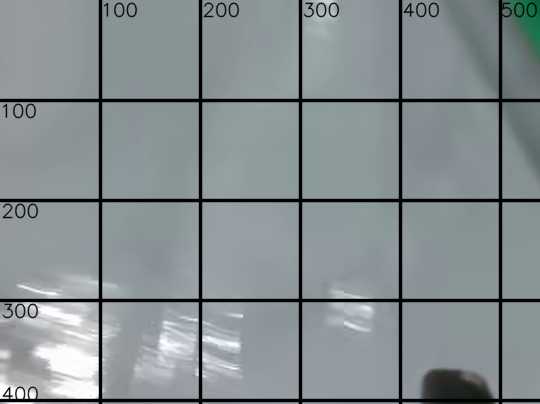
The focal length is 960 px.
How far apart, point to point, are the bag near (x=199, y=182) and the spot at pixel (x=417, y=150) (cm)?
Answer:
6.7
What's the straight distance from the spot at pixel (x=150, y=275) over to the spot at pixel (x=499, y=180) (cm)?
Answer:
10.5
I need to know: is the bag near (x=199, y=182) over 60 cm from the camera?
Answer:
No
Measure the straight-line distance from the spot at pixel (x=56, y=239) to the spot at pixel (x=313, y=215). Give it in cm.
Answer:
9.0
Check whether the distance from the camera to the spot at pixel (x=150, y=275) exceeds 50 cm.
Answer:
No
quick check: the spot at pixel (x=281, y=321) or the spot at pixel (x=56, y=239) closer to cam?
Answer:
spot at pixel (x=281, y=321)
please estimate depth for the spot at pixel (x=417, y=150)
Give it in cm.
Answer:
24.0
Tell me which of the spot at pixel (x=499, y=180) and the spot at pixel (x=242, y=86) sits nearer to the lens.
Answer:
spot at pixel (x=499, y=180)
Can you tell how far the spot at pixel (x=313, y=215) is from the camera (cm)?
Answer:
25.3
